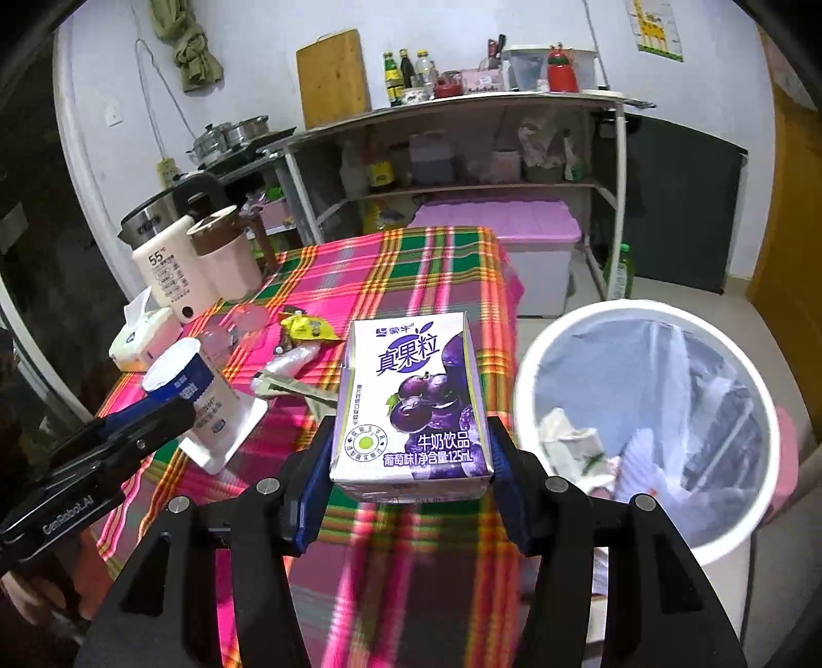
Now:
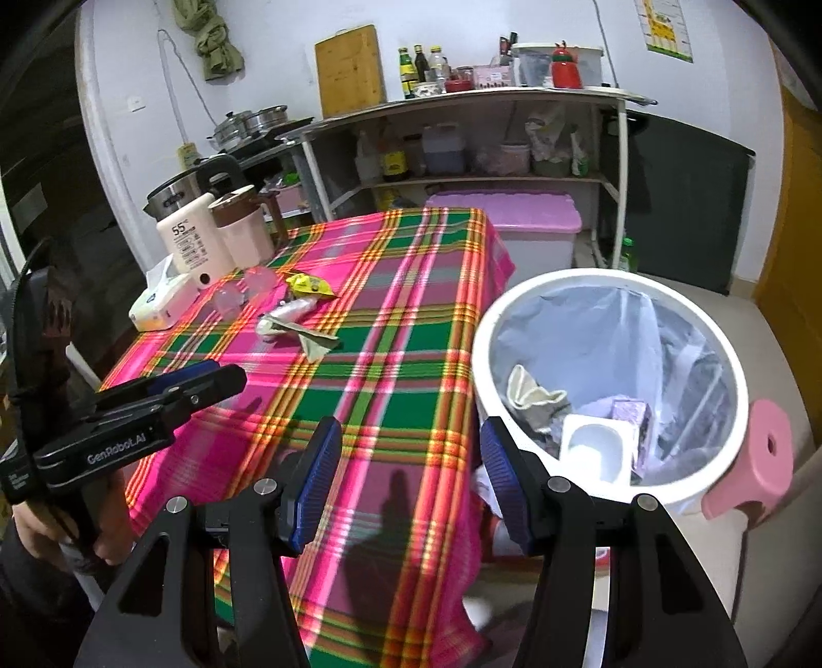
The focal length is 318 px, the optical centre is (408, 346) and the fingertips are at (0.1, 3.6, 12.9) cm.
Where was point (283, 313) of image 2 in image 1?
[282, 365]
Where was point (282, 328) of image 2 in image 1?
[284, 389]
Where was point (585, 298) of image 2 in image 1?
[617, 333]
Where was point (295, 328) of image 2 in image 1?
[299, 389]
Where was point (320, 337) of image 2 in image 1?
[332, 401]
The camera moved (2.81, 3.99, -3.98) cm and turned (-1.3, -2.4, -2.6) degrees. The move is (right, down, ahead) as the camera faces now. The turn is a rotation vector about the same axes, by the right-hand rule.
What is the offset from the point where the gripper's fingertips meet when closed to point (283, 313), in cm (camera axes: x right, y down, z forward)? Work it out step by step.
Same point in image 1: (282, 365)
Lens distortion: too large to triangulate
Depth by eye ≈ 30.4 cm
Right of the camera ≈ -12.7 cm
Down from the camera ≈ -3.3 cm
From the fingertips = (right, down, depth) − fingertips = (-12.7, -3.3, 30.4) − (0.1, 3.6, 12.9) = (-12.8, -6.9, 17.5) cm
Is that point where the fingertips would close? no
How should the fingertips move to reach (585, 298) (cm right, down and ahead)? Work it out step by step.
Same point in image 1: (617, 333)
Lens distortion: too large to triangulate
Depth by eye ≈ 28.5 cm
Right of the camera ≈ 18.1 cm
Down from the camera ≈ -4.8 cm
From the fingertips = (right, down, depth) − fingertips = (18.1, -4.8, 28.5) − (0.1, 3.6, 12.9) = (18.0, -8.4, 15.6) cm
Is that point where the fingertips would close? no
